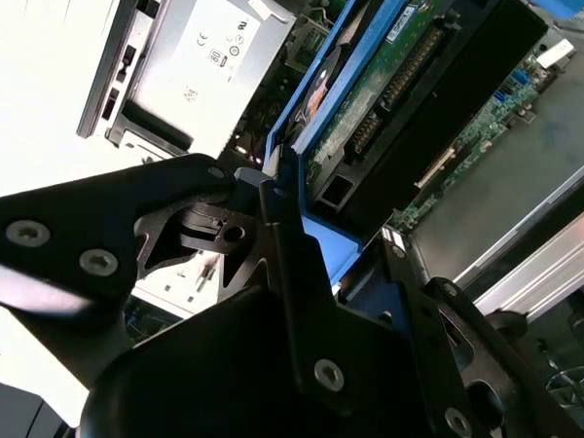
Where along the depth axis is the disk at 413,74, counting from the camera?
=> Its depth is about 11.1 cm.
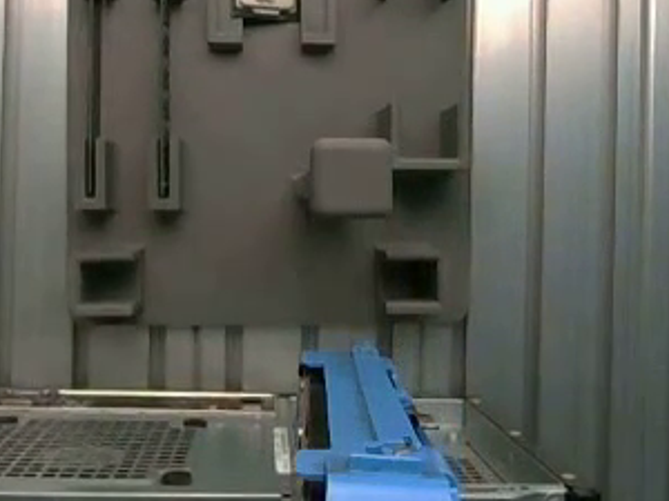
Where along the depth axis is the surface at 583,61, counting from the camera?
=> Its depth is about 47.7 cm.
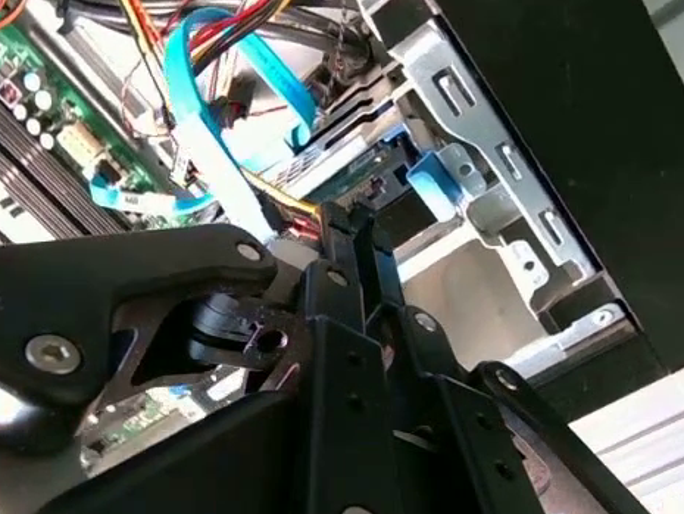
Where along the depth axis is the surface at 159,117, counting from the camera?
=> Its depth is about 29.5 cm.
